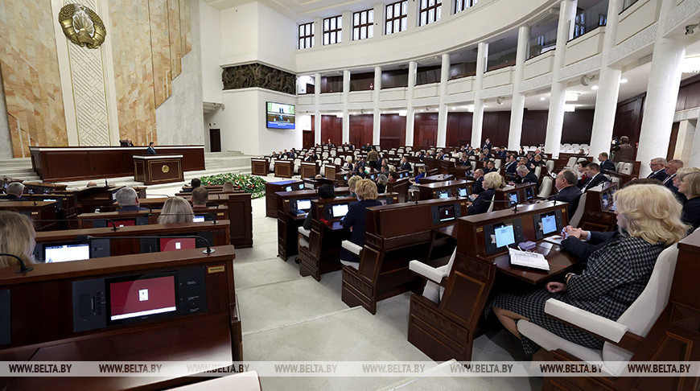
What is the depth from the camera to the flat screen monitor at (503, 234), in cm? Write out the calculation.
Edges: (502, 225), (502, 247)
Actual span across the line of sight ~ 18.6 cm
Span in the image = 247 - 225 = 22 px
Focal length ~ 310 px
Distance from the camera = focal length * actual span / span in the image = 310 * 18.6 / 22 = 262.1 cm
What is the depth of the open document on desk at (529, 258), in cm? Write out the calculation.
Edges: (508, 256), (548, 263)
Actual span across the line of sight ~ 30.0 cm
Span in the image = sqrt((548 - 508)**2 + (263 - 256)**2) = 41 px
Distance from the camera = focal length * actual span / span in the image = 310 * 30.0 / 41 = 226.8 cm
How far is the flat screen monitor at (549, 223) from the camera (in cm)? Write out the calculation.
Edges: (546, 214), (546, 234)
Actual span across the line of sight ~ 21.3 cm
Span in the image = 234 - 214 = 20 px
Distance from the camera = focal length * actual span / span in the image = 310 * 21.3 / 20 = 330.1 cm
